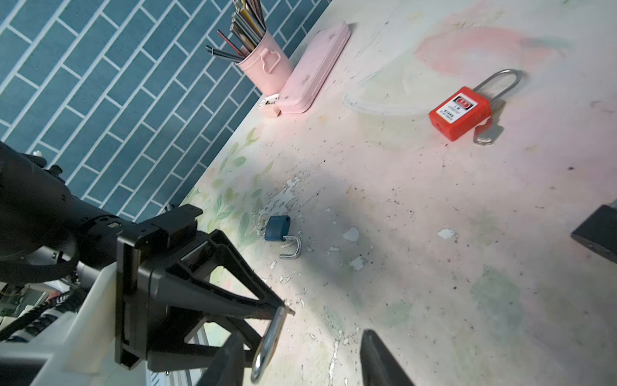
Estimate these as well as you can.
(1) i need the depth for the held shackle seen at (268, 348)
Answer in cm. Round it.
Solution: about 15 cm
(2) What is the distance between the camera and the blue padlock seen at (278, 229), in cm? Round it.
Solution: about 37 cm
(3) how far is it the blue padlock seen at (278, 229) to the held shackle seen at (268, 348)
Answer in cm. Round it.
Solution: about 22 cm
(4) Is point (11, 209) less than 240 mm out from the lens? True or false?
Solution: true
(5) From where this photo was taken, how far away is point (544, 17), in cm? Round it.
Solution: about 30 cm
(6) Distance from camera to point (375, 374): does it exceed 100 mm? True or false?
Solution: false
